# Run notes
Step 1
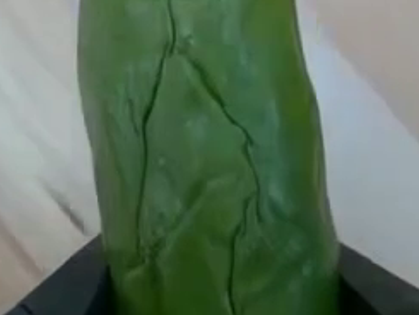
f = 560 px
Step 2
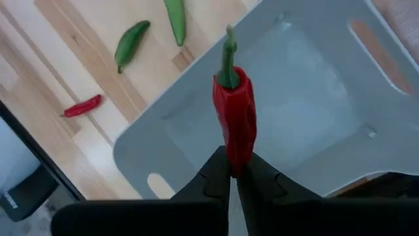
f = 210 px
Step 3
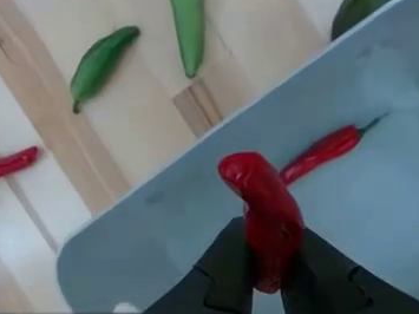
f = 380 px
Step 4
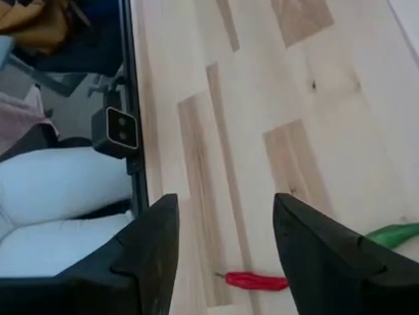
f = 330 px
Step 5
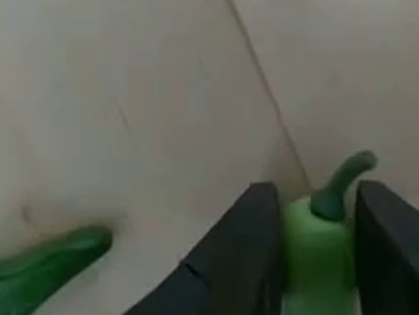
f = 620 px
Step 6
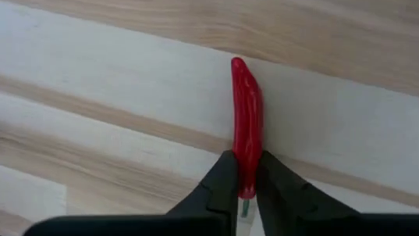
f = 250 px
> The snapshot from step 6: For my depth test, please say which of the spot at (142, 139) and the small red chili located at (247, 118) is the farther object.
the spot at (142, 139)
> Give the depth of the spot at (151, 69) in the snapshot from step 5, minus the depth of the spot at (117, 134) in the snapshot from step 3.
-13.1 cm
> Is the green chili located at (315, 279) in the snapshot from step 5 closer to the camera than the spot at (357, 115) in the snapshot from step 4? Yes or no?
yes
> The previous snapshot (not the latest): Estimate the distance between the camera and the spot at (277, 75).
10.5 cm
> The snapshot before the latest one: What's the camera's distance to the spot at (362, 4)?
10.1 cm
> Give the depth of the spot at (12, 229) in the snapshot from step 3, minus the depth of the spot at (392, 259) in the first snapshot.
13.0 cm
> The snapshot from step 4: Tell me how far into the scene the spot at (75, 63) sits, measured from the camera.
110.9 cm
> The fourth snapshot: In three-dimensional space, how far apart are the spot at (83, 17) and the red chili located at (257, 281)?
107.6 cm
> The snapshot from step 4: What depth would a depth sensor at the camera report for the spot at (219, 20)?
37.2 cm
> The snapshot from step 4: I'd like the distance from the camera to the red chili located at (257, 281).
26.6 cm
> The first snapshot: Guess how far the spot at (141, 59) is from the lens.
7.8 cm
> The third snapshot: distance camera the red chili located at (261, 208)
8.5 cm
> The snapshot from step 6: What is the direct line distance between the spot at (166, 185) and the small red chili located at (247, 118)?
5.4 cm
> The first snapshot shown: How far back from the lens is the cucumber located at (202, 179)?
7.8 cm
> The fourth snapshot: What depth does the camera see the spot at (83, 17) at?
106.7 cm
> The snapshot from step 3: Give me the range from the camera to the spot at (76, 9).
23.0 cm
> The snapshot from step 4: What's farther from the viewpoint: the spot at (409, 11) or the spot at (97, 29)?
the spot at (97, 29)
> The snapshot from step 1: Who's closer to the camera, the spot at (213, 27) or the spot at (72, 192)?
the spot at (213, 27)
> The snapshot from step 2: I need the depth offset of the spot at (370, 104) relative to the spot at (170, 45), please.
-4.4 cm
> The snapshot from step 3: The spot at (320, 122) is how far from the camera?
19.9 cm
